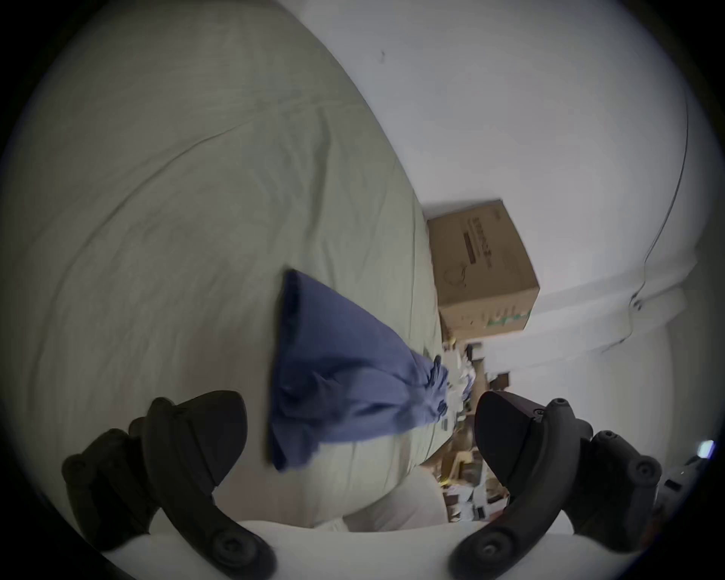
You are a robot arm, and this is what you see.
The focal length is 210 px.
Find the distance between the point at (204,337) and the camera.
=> Approx. 0.105m
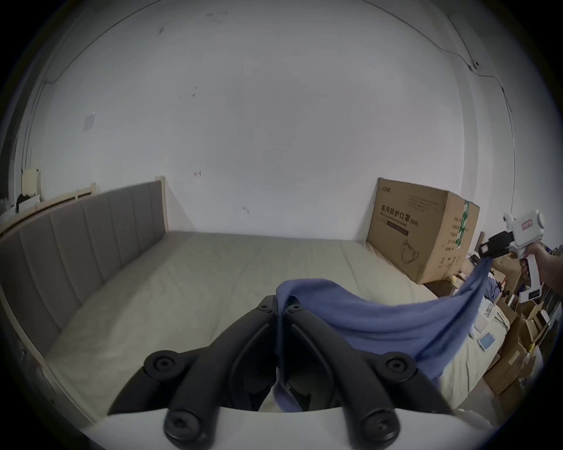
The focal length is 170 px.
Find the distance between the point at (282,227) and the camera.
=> Approx. 1.128m
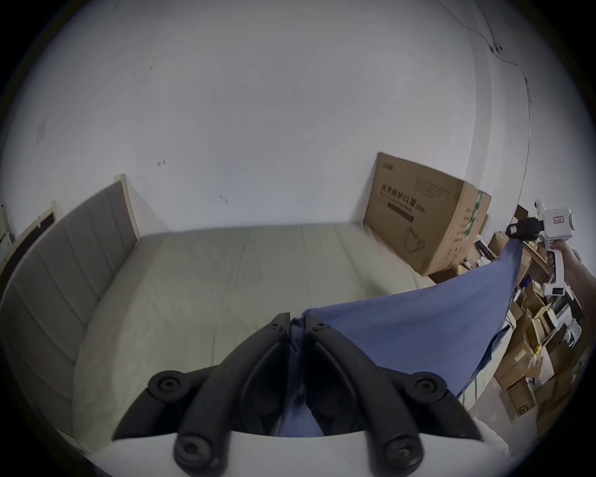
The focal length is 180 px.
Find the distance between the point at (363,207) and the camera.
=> Approx. 1.173m
